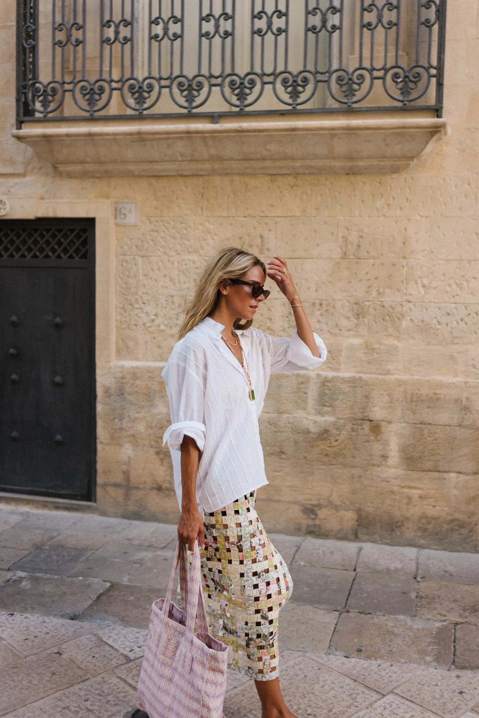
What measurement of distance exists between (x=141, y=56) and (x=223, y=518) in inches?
162

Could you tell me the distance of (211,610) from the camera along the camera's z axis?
9.22ft

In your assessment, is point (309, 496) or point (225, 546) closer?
point (225, 546)

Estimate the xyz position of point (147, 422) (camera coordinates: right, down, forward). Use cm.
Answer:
(-70, 48, 545)

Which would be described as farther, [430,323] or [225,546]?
[430,323]

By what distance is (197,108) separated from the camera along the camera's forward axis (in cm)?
521

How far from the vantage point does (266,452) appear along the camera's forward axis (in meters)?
5.22

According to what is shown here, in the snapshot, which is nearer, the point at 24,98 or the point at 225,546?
the point at 225,546

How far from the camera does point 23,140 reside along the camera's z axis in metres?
5.27

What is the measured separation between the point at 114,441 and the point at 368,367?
79.4 inches

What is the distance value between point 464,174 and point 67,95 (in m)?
3.04

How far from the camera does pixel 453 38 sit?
188 inches

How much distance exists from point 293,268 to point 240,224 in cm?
51

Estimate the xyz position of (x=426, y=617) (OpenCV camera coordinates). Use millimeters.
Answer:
(1022, 1410, 3924)

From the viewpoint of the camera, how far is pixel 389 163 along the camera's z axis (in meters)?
4.86

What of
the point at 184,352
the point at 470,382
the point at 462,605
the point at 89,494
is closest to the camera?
the point at 184,352

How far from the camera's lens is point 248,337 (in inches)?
116

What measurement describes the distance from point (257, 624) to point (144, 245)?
133 inches

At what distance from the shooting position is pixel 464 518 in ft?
16.1

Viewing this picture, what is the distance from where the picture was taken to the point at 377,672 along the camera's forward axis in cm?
333

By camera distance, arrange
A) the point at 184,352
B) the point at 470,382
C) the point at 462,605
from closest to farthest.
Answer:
the point at 184,352 < the point at 462,605 < the point at 470,382

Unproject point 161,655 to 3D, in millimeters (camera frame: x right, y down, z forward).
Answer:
(-277, 1054, 2553)

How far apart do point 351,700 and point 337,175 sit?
11.1ft
